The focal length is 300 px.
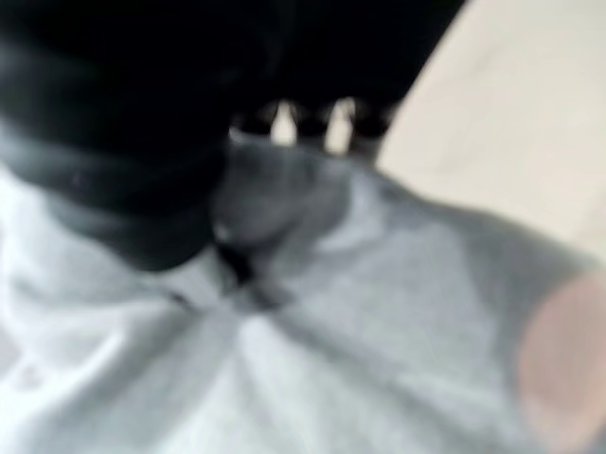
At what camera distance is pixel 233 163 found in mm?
88

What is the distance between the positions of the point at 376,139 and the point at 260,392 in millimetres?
89

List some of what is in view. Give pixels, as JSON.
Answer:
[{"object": "cushion", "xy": [378, 331]}]

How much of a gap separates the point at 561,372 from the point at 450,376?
30 mm

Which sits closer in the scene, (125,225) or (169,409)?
(125,225)

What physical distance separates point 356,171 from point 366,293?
36 mm

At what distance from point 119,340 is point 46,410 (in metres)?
0.027

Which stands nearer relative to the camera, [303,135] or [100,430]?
[100,430]

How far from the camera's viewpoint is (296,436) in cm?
7.8

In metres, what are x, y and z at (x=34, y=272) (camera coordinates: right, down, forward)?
(-0.074, 0.009, 0.087)

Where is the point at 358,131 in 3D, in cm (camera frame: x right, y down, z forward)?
(2.4, -3.8, 10.4)

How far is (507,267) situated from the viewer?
8.4cm

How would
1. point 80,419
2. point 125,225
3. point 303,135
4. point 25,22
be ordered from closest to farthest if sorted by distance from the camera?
point 25,22
point 125,225
point 80,419
point 303,135

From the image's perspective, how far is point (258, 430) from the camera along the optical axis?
0.262 ft

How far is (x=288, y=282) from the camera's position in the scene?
92 millimetres

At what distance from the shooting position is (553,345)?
0.080m

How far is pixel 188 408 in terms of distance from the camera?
86mm

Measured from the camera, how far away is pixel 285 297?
9.1cm
